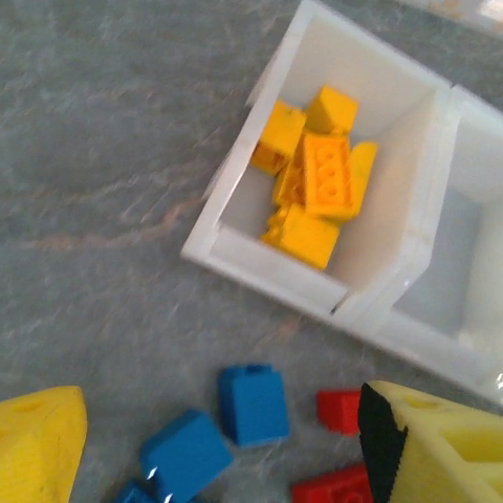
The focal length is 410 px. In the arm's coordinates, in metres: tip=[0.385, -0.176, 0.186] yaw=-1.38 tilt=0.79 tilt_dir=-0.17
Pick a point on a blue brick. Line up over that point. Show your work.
Blue brick: pixel (188, 453)
Going straight down, the gripper lands at: (128, 383)
Error right in the picture ~ 0.030 m
Error up in the picture ~ -0.035 m
Picture right, in the arm's axes = (cos(yaw), sin(yaw)) = (cos(-1.38), sin(-1.38)) = (0.190, -0.982)
Picture up, in the arm's axes = (-sin(yaw), cos(yaw)) = (0.982, 0.190)
Move = error right * picture right + error up * picture up = 0.030 * (0.190, -0.982) + (-0.035) * (0.982, 0.190) = (-0.029, -0.036) m
Goal = tip + move = (0.385, -0.176) + (-0.029, -0.036) = (0.356, -0.212) m
Length of the move = sqrt((-0.029)**2 + (-0.036)**2) = 0.046 m
Lined up already (within 0.02 m)? 0.046 >= 0.02, so no
